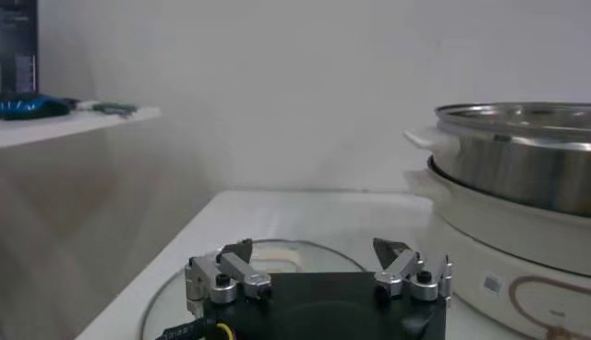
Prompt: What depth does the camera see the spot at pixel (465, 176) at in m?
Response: 0.332 m

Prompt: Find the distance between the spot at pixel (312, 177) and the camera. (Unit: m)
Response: 0.750 m

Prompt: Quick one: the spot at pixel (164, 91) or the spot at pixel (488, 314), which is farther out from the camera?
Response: The spot at pixel (164, 91)

